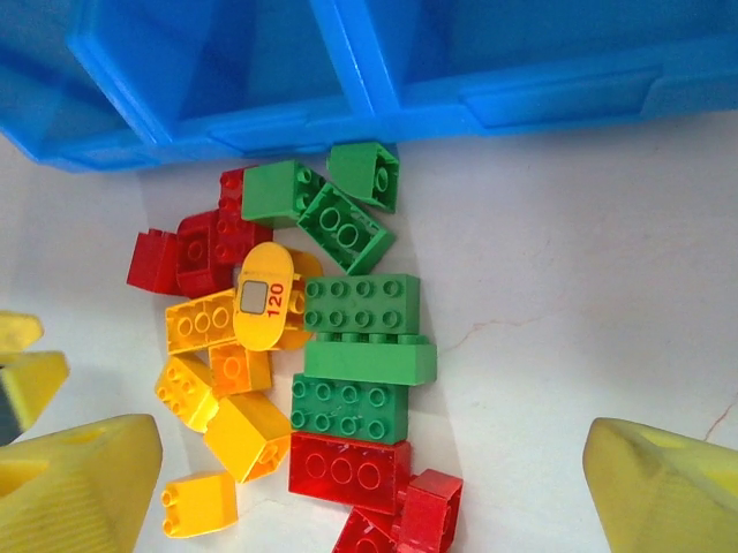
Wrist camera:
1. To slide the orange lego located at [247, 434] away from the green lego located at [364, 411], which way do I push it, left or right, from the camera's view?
left
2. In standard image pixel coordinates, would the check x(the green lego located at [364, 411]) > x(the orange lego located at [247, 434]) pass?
yes
